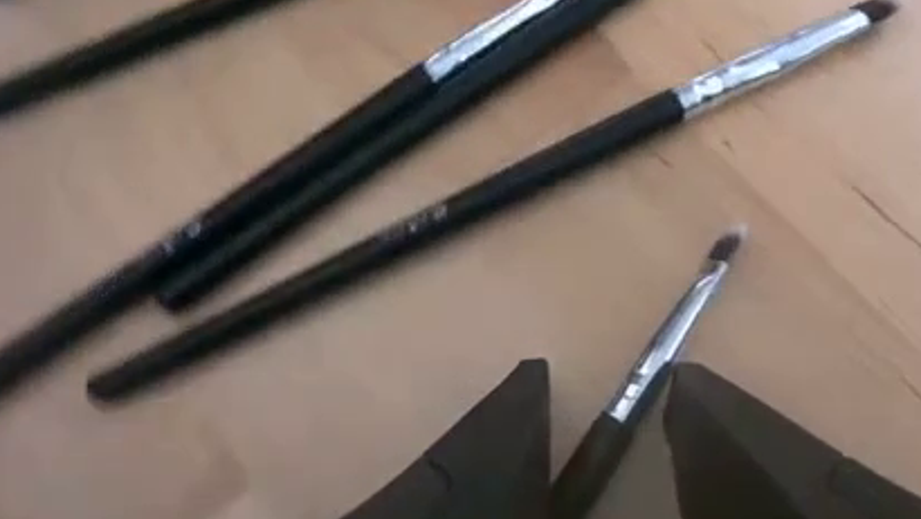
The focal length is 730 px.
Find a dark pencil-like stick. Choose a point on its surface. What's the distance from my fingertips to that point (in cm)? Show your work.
Where the fingertips would meet: at (618, 396), depth ~ 10.9 cm
Dark pencil-like stick: at (488, 198), depth ~ 11.8 cm
Forward = object depth - fingertip depth = 11.8 - 10.9 = 0.9 cm
Right of the fingertips ~ -2.0 cm
Down from the fingertips ~ -3.0 cm
Distance = sqrt(forward**2 + right**2 + down**2) = sqrt(0.9**2 + (-2.0)**2 + (-3.0)**2) = 3.7 cm
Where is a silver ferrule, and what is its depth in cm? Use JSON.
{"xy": [771, 61], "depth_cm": 13.0}
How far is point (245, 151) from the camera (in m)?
0.121
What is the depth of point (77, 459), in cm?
10.4
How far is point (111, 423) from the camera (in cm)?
10.6
